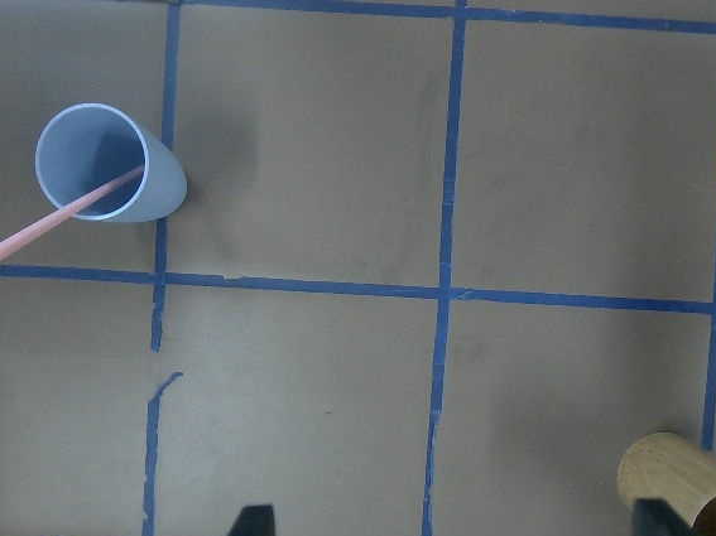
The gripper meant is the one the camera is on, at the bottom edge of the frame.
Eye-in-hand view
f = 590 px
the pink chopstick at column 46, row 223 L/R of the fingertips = left
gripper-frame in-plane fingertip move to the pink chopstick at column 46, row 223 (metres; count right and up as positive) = [-0.239, 0.084]
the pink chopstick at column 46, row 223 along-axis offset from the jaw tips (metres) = 0.217
